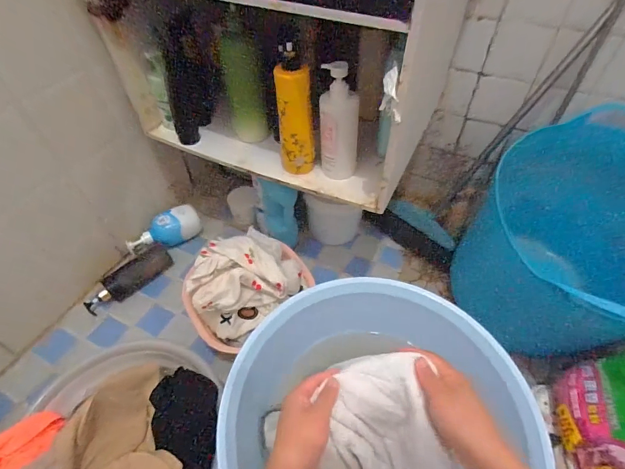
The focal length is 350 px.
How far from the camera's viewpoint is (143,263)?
3.012ft

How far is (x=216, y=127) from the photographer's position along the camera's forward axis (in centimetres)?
79.4

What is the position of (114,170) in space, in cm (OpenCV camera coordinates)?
(-53.4, -17.1, 93.5)

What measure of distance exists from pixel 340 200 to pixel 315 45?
10.51 inches

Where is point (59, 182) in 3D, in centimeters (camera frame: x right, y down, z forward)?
(-59.8, -12.4, 82.0)

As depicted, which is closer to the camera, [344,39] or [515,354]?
[344,39]

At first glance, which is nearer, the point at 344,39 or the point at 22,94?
the point at 344,39

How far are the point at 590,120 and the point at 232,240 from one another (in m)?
0.795

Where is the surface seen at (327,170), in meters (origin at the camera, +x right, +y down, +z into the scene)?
(0.030, -0.126, 0.687)

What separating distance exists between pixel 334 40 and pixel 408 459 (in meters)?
0.588

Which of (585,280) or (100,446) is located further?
(585,280)

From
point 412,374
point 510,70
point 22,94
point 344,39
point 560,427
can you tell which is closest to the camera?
point 412,374

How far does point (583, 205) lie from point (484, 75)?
365 millimetres

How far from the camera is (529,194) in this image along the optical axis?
2.574 ft

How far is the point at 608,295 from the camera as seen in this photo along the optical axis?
0.640m

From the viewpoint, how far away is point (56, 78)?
2.463 ft

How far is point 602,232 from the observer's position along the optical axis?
67.6cm

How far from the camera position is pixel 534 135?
0.769m

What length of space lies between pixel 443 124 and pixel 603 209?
0.413 metres

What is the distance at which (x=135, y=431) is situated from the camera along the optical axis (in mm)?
603

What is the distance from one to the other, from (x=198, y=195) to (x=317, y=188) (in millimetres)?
615

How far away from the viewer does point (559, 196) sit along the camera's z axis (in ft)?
2.453

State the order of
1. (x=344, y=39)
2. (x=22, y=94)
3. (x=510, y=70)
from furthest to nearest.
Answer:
(x=510, y=70)
(x=22, y=94)
(x=344, y=39)
